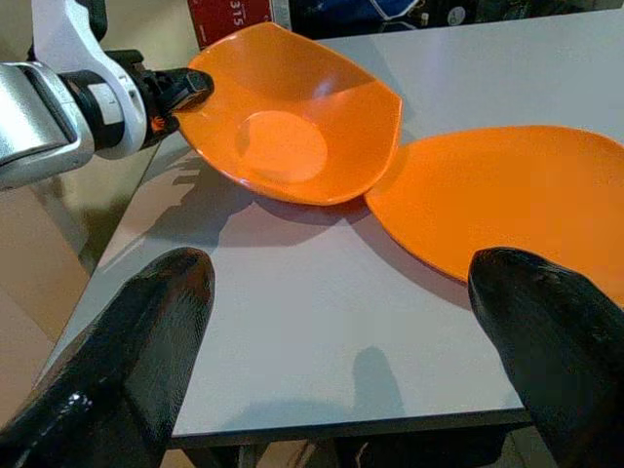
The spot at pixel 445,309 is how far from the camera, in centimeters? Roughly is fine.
about 23 cm
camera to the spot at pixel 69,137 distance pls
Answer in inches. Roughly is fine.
about 8 in
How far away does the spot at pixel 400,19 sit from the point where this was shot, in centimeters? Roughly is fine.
about 82 cm
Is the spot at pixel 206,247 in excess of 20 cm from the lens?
yes
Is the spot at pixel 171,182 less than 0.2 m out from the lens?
no
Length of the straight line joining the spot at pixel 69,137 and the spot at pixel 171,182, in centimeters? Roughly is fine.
about 17 cm
